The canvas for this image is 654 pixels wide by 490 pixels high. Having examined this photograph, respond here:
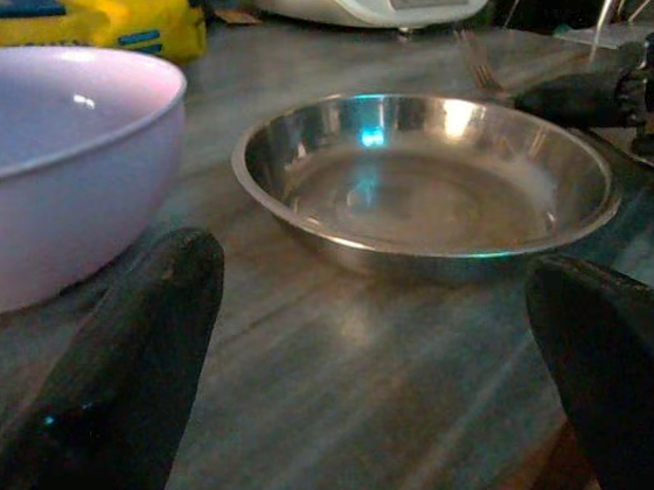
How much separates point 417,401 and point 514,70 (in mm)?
442

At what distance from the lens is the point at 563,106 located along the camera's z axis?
0.924 ft

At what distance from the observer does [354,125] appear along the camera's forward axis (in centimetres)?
26.1

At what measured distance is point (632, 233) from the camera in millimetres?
214

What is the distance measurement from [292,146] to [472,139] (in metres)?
0.099

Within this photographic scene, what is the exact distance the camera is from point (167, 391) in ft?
0.240

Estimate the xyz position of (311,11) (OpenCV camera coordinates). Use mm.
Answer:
(-18, -280, 558)

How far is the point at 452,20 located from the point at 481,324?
1.736 feet

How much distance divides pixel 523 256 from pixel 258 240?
10.4 cm

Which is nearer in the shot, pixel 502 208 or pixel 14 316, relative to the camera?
pixel 14 316

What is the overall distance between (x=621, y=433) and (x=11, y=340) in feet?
0.536

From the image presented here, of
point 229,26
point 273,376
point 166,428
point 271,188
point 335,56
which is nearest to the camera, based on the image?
point 166,428

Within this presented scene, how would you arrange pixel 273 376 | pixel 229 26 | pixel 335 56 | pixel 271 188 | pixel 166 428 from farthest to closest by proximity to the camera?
pixel 229 26, pixel 335 56, pixel 271 188, pixel 273 376, pixel 166 428

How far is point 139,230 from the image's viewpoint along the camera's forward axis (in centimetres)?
17.4

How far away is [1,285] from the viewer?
0.137 meters

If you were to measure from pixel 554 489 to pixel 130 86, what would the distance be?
0.675ft

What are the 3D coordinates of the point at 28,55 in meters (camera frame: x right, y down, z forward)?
(-0.130, -0.083, 0.207)

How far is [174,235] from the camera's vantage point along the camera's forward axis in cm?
9.4

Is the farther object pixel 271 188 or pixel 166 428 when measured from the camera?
pixel 271 188

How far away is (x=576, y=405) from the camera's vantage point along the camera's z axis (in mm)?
81

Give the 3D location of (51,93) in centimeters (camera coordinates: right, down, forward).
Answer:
(-12.1, -6.6, 20.9)

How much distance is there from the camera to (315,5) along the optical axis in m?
0.541

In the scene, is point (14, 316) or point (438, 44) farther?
point (438, 44)
